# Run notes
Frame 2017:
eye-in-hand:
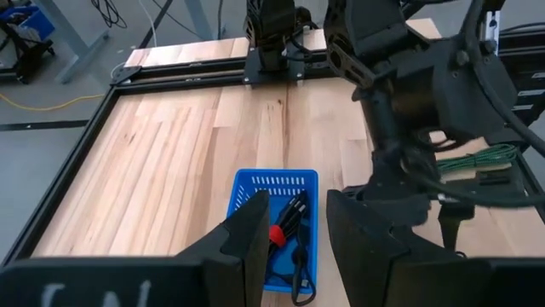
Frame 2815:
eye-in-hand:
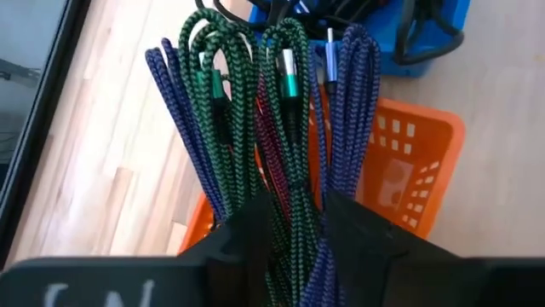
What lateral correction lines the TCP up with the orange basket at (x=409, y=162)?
7.1 cm to the right.
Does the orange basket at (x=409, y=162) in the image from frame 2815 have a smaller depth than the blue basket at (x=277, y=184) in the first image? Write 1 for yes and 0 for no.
1
